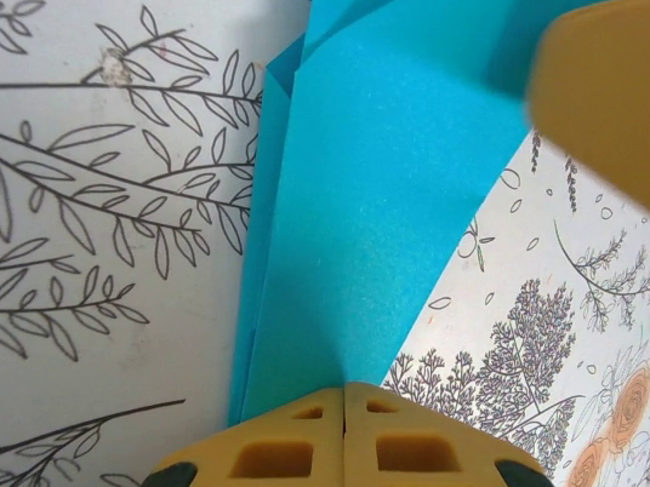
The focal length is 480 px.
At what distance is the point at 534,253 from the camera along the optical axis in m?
0.130

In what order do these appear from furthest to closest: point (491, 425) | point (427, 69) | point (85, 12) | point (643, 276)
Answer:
point (643, 276) → point (491, 425) → point (427, 69) → point (85, 12)

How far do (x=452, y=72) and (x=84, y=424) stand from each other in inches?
3.10

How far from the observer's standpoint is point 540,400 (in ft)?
0.499

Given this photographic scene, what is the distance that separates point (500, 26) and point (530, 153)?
0.047 metres

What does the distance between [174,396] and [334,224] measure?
0.037 meters

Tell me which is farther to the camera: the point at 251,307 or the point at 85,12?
the point at 251,307

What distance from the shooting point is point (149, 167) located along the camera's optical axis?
2.56 inches

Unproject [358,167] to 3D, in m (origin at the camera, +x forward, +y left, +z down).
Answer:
(0.079, -0.006, -0.013)

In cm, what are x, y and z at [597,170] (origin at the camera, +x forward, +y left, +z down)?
(6.2, -3.6, -1.0)

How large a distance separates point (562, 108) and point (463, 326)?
0.214 ft

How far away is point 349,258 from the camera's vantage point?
0.084m

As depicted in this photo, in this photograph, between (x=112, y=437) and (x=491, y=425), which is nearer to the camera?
(x=112, y=437)

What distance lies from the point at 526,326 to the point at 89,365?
4.53 inches

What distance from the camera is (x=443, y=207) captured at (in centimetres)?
9.4

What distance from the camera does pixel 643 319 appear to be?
0.194 metres

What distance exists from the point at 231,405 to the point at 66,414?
2.5 centimetres

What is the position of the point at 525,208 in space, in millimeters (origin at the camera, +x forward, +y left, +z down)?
(123, -52, -9)

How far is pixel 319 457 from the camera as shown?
65 millimetres

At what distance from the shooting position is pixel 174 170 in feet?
0.219

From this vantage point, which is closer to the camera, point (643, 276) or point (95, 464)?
point (95, 464)

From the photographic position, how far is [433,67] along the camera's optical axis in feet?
0.257

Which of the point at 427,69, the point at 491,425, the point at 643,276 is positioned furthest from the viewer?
the point at 643,276
